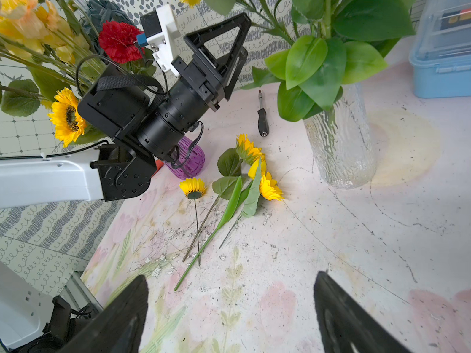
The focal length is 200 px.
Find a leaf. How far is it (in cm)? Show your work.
Position in the image: (308, 52)
Endpoints: (287, 55), (316, 70)
Size in pixels = sqrt((316 - 287)^2 + (70 - 55)^2) = 33 px
Actual size ≈ 2.9 cm
Depth = focal length * actual size / size in pixels = 200 * 2.9 / 33 = 17.6 cm
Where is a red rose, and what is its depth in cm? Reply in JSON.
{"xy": [117, 37], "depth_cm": 31.3}
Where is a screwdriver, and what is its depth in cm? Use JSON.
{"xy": [263, 125], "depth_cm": 49.3}
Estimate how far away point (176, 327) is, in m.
0.369
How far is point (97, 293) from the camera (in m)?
0.553
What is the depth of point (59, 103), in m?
0.354
